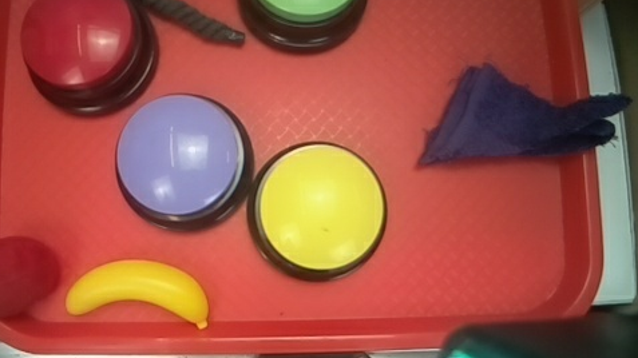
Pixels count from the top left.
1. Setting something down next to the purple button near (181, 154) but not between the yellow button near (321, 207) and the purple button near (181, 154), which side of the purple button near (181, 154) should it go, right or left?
left
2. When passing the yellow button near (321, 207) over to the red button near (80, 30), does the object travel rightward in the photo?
no
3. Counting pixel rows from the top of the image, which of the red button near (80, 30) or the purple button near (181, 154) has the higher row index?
the purple button
